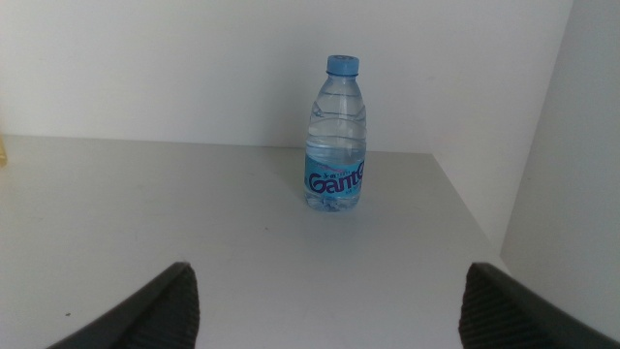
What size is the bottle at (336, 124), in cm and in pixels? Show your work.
Physical size ≈ 17.0 cm
Edge pixels: (332, 210), (340, 55)
Size in pixels = √((340 − 332)² + (210 − 55)²) = 155 px
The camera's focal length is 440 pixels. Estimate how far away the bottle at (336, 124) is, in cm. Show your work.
Distance = focal length × physical size ÷ size in pixels = 440 × 17.0 ÷ 155 = 48.3 cm
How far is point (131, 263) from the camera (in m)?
0.399
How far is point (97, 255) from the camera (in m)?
0.405
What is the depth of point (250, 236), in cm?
45.3
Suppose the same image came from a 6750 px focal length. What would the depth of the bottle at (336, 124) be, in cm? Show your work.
Distance = focal length × physical size ÷ size in pixels = 6750 × 17.0 ÷ 155 = 740.3 cm
